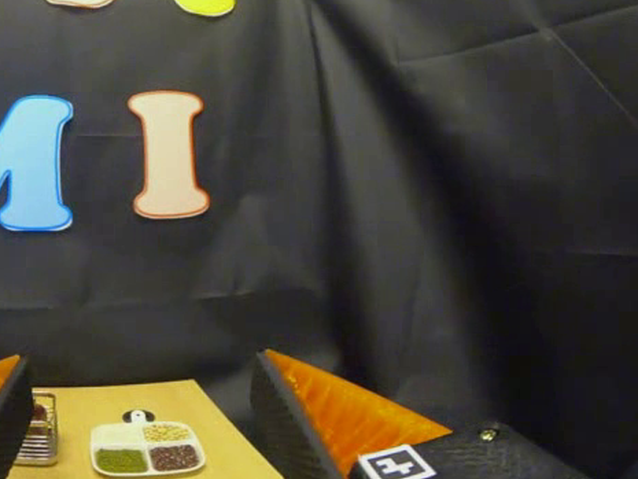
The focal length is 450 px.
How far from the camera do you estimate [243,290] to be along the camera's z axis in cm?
93.6

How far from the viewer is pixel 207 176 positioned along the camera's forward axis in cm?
89.8

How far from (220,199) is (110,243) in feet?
0.837

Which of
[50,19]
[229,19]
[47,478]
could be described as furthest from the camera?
[229,19]

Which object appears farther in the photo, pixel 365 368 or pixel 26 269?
pixel 365 368

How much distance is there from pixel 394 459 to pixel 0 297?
0.824 meters

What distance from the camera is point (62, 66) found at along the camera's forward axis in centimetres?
69.5

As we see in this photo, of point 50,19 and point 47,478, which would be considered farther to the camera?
point 50,19

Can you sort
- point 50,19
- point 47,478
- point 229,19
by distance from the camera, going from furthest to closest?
point 229,19
point 50,19
point 47,478

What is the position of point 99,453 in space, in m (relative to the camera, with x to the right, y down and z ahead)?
(-0.268, 0.361, 0.507)

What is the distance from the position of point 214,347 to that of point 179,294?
160 millimetres

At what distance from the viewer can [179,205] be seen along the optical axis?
2.813 feet

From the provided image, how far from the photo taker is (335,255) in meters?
0.967

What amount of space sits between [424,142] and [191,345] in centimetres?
64.1

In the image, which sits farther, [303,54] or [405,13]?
[303,54]

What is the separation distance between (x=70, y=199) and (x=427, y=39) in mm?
754

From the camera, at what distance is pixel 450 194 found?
73.8cm

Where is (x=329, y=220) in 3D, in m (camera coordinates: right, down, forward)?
(0.025, -0.046, 0.973)

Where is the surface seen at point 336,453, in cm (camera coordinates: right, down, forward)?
(1.0, 6.1, 10.2)

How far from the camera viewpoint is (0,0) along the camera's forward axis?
23.34 inches

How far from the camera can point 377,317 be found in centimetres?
86.2

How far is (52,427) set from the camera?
1.555 ft

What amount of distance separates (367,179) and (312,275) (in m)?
0.278
